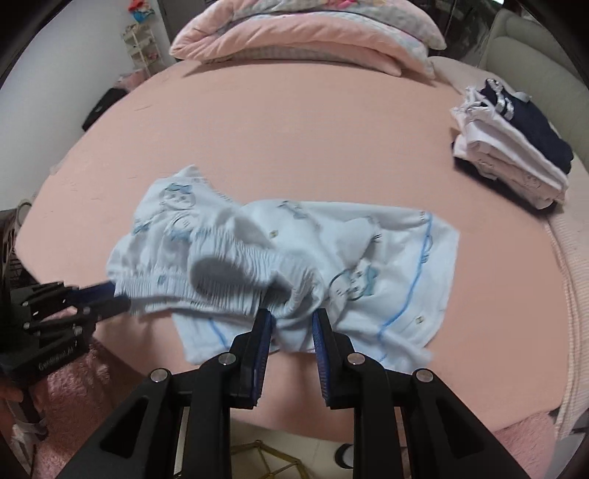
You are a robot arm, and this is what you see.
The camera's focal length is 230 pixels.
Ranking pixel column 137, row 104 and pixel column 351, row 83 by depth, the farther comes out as pixel column 137, row 104.
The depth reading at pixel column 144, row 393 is 0.058 m.
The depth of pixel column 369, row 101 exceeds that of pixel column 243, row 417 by 0.235 m.
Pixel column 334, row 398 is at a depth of 0.069 m.
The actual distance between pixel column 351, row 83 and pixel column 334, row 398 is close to 0.649 m.
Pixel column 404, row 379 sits 0.072 m from the camera.
